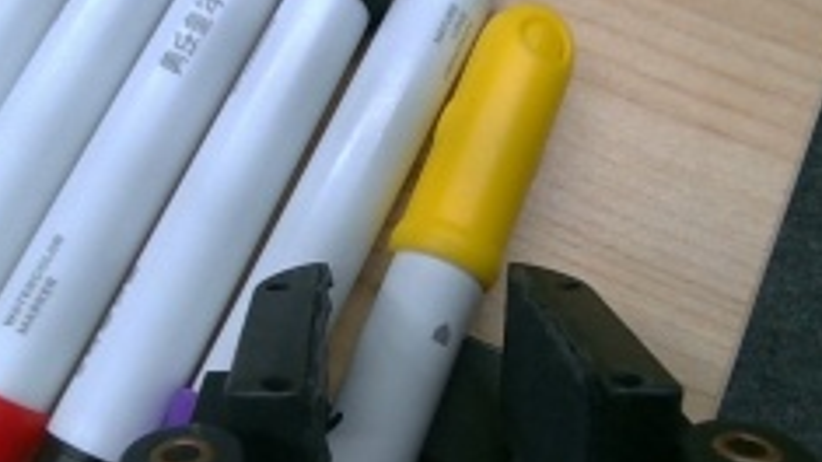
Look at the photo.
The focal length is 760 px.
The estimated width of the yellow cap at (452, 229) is 0.7 inches.
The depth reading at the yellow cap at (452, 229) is 4.5 inches.
